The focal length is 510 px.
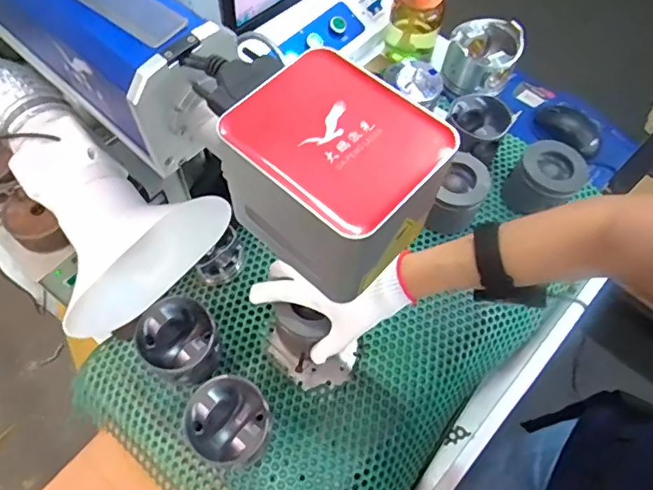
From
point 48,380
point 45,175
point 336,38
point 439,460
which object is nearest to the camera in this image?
point 45,175

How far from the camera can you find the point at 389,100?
1.043 ft

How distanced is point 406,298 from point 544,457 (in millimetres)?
278

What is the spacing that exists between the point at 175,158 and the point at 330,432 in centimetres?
37.1

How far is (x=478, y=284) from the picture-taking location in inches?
19.87

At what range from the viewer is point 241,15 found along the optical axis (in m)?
0.58

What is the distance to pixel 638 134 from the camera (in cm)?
217.8

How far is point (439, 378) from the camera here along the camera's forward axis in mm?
649

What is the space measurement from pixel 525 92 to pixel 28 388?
1524mm

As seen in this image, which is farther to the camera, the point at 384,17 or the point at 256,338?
the point at 384,17

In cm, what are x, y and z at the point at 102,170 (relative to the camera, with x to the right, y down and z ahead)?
(-21.6, -7.2, 48.2)

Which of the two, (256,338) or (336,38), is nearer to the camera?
(256,338)

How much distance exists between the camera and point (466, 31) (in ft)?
2.79

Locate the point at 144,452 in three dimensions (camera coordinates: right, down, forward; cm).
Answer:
(-21.7, 24.7, 59.9)

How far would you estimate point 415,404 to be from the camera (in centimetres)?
63.1

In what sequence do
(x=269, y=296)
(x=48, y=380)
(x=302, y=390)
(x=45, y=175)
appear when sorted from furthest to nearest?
(x=48, y=380), (x=302, y=390), (x=269, y=296), (x=45, y=175)

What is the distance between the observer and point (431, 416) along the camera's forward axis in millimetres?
643

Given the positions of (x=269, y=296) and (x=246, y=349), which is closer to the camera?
(x=269, y=296)

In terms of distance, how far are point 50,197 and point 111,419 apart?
12.01 inches

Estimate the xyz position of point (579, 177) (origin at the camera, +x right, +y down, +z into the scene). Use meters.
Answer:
(0.357, -0.095, 0.745)

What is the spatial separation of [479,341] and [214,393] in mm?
355

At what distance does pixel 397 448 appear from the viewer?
61.6 cm

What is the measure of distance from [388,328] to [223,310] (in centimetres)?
21.7
